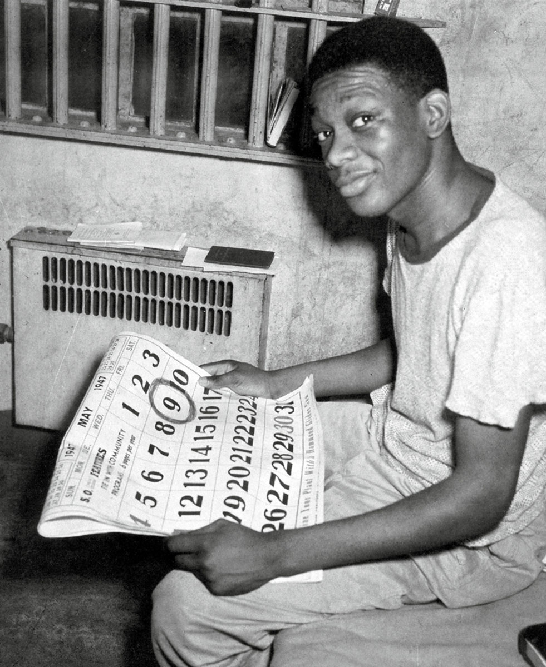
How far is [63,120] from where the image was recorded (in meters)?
1.75

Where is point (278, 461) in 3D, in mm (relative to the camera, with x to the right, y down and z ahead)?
(8, 198, 1171)

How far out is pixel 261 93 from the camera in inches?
65.3

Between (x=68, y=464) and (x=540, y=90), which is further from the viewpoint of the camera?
(x=540, y=90)

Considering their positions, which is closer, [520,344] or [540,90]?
[520,344]

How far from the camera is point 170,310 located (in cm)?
186

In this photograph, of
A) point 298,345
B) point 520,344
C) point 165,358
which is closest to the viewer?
point 520,344

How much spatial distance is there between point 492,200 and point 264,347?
91 cm

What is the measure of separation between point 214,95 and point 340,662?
1.21 meters

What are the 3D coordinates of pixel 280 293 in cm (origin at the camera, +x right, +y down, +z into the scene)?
(2, -10, 189)

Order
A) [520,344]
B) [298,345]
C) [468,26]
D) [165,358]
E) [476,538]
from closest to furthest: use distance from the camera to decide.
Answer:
[520,344] → [476,538] → [165,358] → [468,26] → [298,345]

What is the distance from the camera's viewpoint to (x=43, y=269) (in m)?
1.86

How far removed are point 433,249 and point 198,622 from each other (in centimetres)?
62

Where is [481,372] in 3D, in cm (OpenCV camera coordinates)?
(26, 5, 95)

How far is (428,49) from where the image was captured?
3.59ft

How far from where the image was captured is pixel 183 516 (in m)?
1.04

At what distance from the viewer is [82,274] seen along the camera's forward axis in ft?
6.09

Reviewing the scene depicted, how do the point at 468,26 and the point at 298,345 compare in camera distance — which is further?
the point at 298,345

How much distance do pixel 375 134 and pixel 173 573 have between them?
69cm

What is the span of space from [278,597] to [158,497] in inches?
8.5

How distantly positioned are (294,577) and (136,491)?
9.8 inches

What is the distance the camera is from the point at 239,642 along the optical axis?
1.10m

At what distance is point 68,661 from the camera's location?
1.58 meters
